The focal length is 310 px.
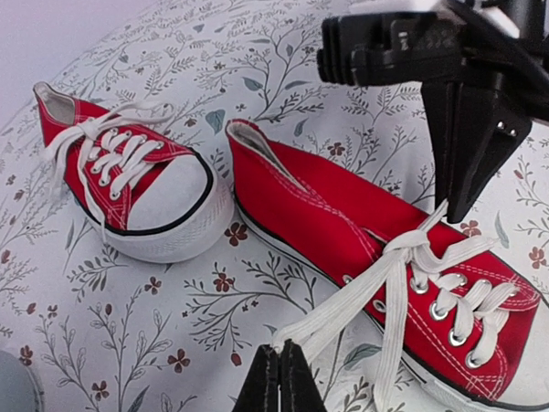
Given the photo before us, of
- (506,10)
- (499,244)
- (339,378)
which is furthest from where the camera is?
(499,244)

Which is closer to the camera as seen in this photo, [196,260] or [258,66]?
[196,260]

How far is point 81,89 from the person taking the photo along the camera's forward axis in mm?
351

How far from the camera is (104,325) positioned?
0.18 metres

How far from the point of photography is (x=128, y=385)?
16.0 cm

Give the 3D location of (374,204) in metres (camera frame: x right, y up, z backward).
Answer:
(0.057, 0.001, -0.174)

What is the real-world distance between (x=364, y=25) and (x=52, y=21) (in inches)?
20.32

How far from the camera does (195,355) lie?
0.17 meters

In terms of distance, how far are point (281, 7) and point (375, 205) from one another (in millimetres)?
388

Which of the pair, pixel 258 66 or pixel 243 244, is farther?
pixel 258 66

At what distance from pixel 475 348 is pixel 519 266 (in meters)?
0.11

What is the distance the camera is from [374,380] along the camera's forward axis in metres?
0.15

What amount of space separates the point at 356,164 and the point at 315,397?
0.19 m

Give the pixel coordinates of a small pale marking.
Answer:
(405, 39)

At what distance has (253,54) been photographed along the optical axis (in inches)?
13.25

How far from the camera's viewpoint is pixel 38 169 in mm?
274

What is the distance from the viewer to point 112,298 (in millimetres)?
193

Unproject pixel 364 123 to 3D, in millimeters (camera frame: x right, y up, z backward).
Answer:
(78, 71, -257)
